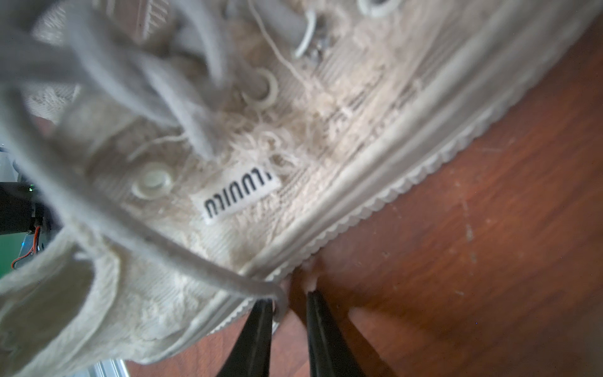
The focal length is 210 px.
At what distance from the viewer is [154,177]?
6.7 centimetres

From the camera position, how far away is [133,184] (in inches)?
2.56

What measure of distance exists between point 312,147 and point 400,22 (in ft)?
0.118

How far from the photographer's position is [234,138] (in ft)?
0.209

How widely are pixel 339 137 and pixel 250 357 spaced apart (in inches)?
2.56

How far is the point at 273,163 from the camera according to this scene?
0.066m

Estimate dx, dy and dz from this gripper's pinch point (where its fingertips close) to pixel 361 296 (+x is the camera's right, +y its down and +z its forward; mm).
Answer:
(27, -9, -11)

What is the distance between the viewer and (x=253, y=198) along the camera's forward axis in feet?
0.234

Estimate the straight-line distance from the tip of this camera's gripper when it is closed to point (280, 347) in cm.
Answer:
2.6

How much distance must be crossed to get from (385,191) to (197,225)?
0.222ft

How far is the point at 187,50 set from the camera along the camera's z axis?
0.057 metres

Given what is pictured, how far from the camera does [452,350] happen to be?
70mm

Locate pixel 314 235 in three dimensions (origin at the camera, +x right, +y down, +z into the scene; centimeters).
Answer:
(0.9, 1.8, 8.3)

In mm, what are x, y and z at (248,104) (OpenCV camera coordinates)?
(-13, -23, 65)

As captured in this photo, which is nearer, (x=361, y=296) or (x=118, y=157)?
(x=118, y=157)

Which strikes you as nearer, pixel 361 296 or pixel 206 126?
pixel 206 126

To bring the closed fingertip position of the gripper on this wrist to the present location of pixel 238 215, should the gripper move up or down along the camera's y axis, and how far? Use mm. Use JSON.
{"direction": "up", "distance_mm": 41}

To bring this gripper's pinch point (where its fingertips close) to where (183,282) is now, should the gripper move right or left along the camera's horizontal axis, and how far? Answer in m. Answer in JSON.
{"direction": "left", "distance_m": 0.041}

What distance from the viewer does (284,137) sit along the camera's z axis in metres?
0.064

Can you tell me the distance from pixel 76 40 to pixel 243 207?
5.7cm

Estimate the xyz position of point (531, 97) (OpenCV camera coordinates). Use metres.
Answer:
(0.066, -0.022, 0.058)

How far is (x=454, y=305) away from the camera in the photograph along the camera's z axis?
2.74 inches

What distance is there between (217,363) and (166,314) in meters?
0.069

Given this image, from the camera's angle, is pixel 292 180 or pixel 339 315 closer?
pixel 292 180

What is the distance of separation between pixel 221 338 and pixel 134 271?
7.5cm
